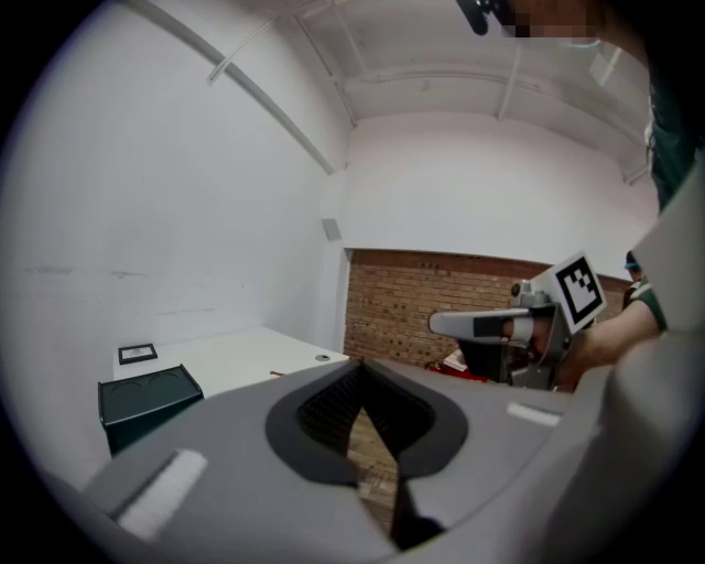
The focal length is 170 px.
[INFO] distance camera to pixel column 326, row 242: 1.57 m
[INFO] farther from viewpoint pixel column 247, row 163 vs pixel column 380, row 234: pixel column 380, row 234
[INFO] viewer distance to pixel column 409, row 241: 1.36 m
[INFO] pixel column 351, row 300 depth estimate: 1.70 m
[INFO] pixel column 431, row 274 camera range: 1.44 m
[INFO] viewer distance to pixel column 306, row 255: 1.31 m
